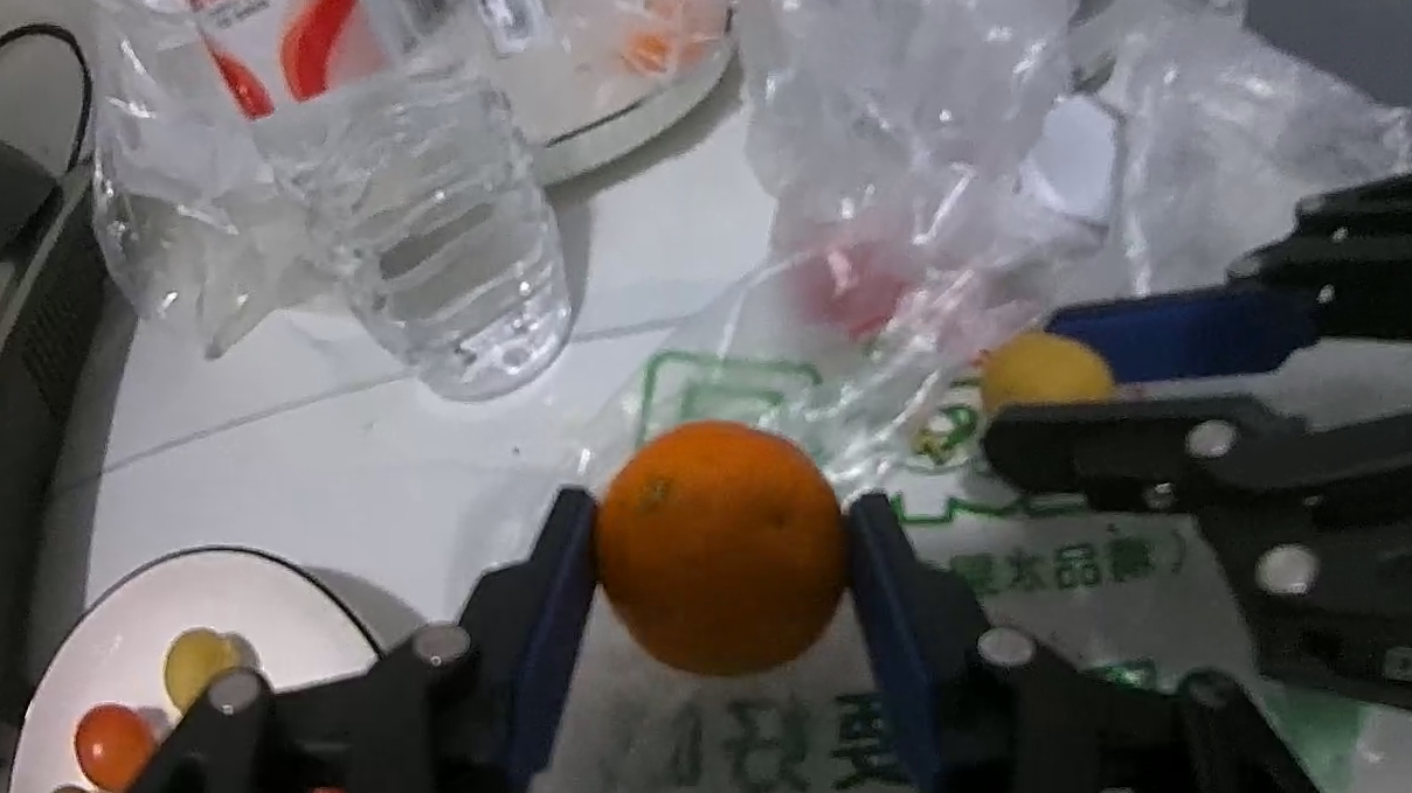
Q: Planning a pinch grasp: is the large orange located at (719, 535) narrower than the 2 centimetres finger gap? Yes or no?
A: no
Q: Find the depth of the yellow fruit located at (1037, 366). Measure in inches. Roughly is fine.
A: 5 inches
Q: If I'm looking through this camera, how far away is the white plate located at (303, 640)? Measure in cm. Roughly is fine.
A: 14 centimetres
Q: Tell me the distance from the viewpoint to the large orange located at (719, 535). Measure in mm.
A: 101 millimetres
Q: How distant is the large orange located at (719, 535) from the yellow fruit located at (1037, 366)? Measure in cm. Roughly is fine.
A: 7 centimetres
